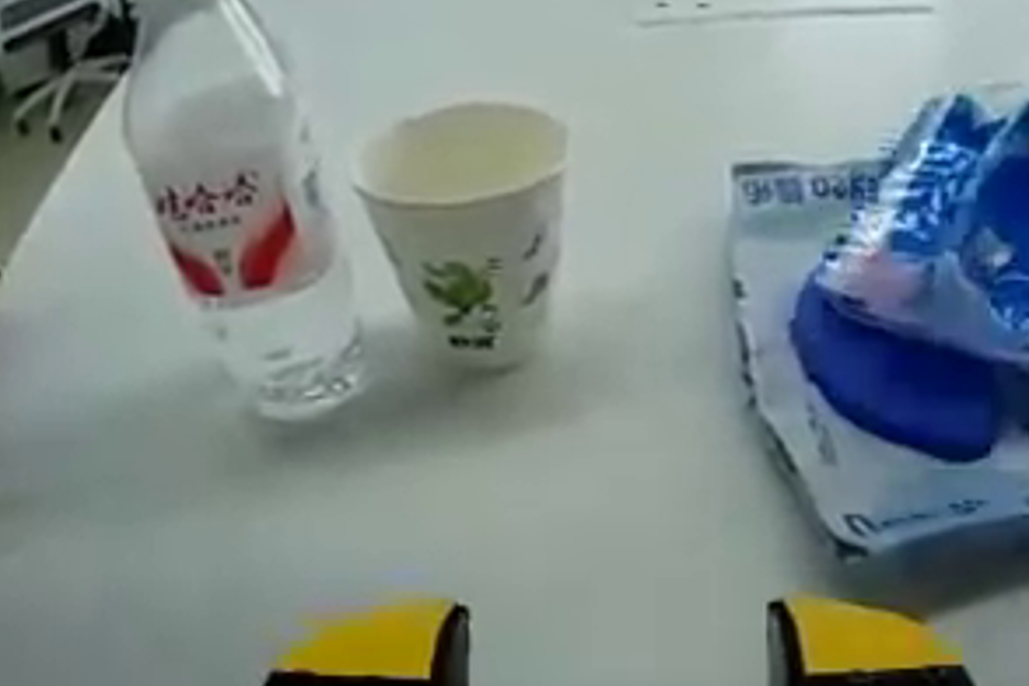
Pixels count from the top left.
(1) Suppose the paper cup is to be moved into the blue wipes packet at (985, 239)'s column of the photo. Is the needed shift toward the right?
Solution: yes
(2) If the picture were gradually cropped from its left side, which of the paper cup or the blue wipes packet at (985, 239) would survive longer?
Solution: the blue wipes packet
